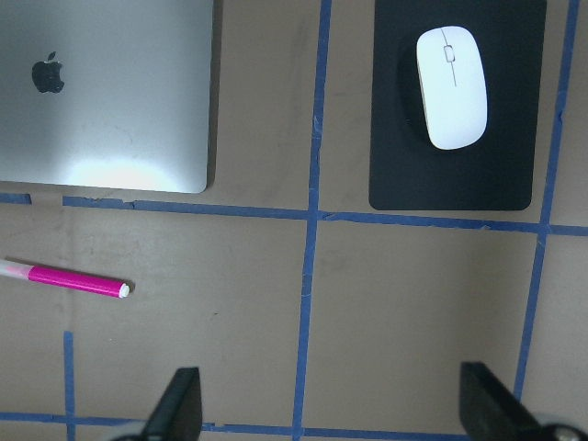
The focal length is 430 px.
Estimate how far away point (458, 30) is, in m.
0.395
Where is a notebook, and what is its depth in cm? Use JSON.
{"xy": [110, 92], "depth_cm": 40.5}
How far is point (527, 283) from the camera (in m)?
0.447
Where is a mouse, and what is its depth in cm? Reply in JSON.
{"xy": [451, 86], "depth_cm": 39.2}
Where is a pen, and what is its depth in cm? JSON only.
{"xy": [68, 276], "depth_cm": 42.9}
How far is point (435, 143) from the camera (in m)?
0.408
